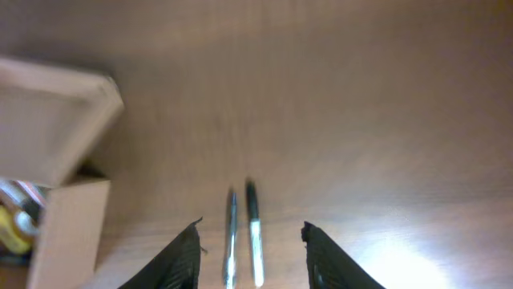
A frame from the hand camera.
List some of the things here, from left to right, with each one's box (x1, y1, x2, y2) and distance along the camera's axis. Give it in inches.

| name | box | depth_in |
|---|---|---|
| open cardboard box | [0, 57, 123, 289] | 12.7 |
| thin metal tool | [224, 189, 237, 289] | 13.5 |
| thin metal tool | [246, 180, 265, 287] | 13.3 |

